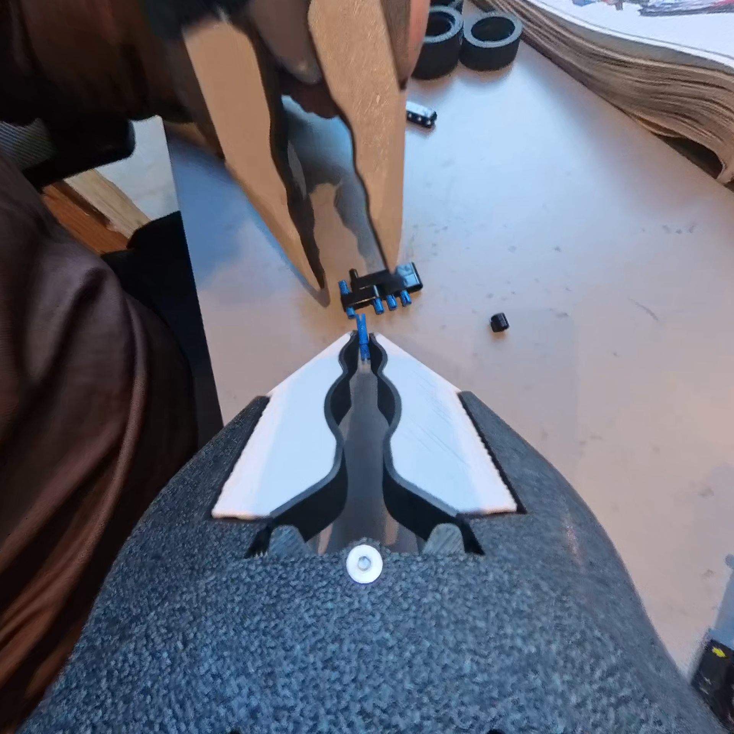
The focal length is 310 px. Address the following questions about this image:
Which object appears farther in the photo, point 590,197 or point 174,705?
point 590,197

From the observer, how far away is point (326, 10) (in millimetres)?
105

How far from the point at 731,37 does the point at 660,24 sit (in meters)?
0.04

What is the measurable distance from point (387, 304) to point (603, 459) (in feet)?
0.42

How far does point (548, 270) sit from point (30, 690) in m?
0.39

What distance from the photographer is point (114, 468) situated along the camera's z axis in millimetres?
188

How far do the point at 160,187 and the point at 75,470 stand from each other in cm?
146.1

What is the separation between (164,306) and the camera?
11.82 inches

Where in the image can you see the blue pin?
(362,333)

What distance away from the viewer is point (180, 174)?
234mm

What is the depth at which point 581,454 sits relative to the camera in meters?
0.14

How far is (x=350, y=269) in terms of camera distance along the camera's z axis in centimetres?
19.0

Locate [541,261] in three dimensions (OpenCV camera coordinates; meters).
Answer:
(0.100, -0.061, 0.177)

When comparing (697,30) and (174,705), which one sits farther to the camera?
(697,30)

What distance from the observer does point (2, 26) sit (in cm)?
19.6

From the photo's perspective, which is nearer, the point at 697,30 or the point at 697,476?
the point at 697,476

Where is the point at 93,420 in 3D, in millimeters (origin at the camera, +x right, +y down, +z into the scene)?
(-163, 32, 184)

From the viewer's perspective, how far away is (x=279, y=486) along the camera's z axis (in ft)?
0.23

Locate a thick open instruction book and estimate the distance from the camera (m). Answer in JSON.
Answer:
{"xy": [635, 79], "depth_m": 0.191}
